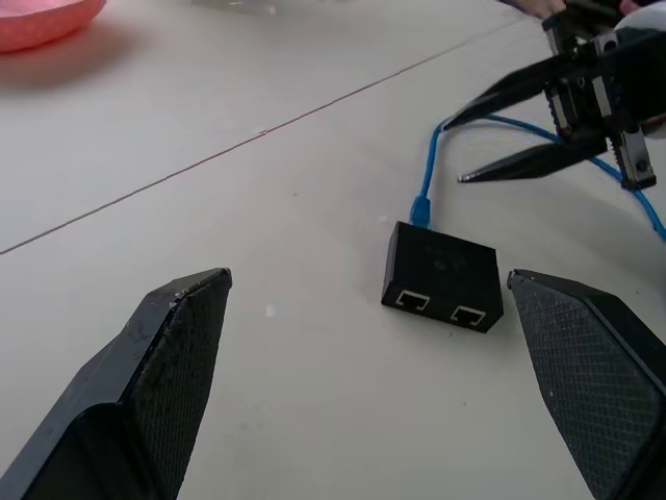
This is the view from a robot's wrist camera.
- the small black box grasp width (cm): 6
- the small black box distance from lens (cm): 20
